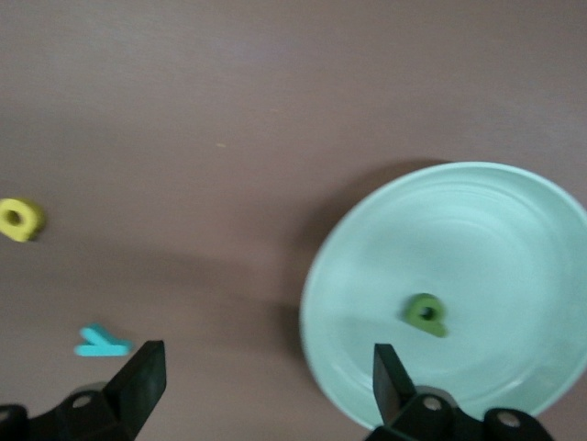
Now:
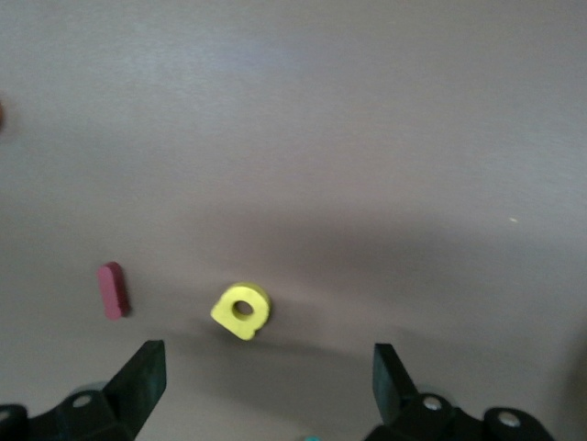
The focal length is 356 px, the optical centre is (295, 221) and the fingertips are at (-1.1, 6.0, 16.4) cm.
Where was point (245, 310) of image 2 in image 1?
[17, 218]
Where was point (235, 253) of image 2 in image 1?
[8, 173]
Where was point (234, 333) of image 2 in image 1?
[9, 235]
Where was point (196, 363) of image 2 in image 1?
out of view
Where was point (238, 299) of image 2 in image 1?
[9, 209]
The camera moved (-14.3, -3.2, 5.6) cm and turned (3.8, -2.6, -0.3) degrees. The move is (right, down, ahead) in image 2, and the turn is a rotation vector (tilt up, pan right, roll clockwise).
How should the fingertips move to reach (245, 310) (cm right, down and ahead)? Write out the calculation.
Match in image 1: (17, 218)
Lens distortion: small
Without the rotation = (17, 218) rotated by (-3.8, 2.6, 0.3) degrees = (42, 240)
Shift in x = 42 - 245 = -203 px
Pixels from centre = 42 - 295 = -253 px
Depth = (focal length · move right - pixels from centre · move ahead) / shift = (356 · (-14.3) - (-253) · 5.6) / (-203) = (-5090.8 - (-1416.8)) / (-203) = -3674 / (-203) = 18.1 cm
Right of the camera = (x - centre x) · depth / focal length = (245 - 295) · 18.1 / 356 = -2.5 cm
Down from the camera = (y - centre y) · depth / focal length = (310 - 221) · 18.1 / 356 = 4.5 cm
From the fingertips = (right, down, depth) - fingertips = (-2.5, 4.5, 18.1) - (-1.1, 6.0, 16.4) = (-1.4, -1.5, 1.7) cm
Is that point where the fingertips would close? no
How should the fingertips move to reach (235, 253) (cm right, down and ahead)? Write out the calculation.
Match in image 1: (8, 173)
Lens distortion: small
Without the rotation = (8, 173) rotated by (-3.8, 2.6, 0.3) degrees = (36, 197)
Shift in x = 36 - 235 = -199 px
Pixels from centre = 36 - 295 = -259 px
Depth = (focal length · move right - pixels from centre · move ahead) / shift = (356 · (-14.3) - (-259) · 5.6) / (-199) = (-5090.8 - (-1450.4)) / (-199) = -3640.4 / (-199) = 18.3 cm
Right of the camera = (x - centre x) · depth / focal length = (235 - 295) · 18.3 / 356 = -3.1 cm
Down from the camera = (y - centre y) · depth / focal length = (253 - 221) · 18.3 / 356 = 1.6 cm
From the fingertips = (right, down, depth) - fingertips = (-3.1, 1.6, 18.3) - (-1.1, 6.0, 16.4) = (-2.0, -4.4, 1.9) cm
Is that point where the fingertips would close? no
